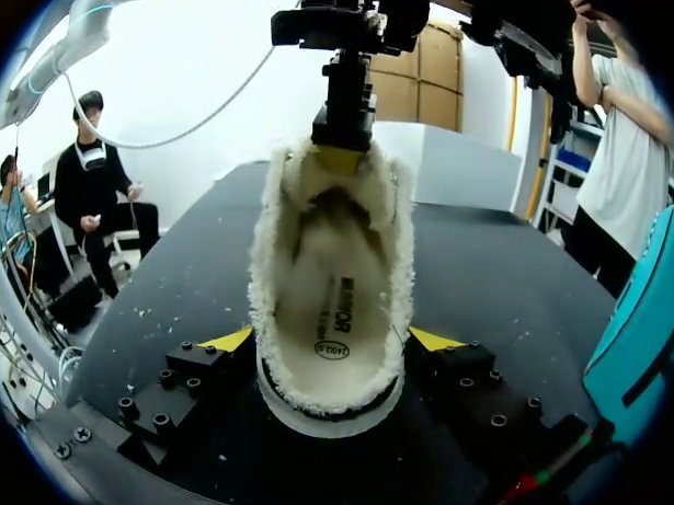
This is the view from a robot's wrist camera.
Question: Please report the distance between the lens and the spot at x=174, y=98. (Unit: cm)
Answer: about 105.3 centimeters

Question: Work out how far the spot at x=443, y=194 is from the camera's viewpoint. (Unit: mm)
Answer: about 396 millimeters

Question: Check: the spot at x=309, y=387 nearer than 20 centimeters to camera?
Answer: yes

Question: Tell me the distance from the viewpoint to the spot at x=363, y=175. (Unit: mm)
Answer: about 121 millimeters

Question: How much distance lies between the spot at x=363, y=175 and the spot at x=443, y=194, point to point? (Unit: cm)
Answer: about 33.9 centimeters

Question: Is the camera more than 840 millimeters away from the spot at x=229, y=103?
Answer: yes

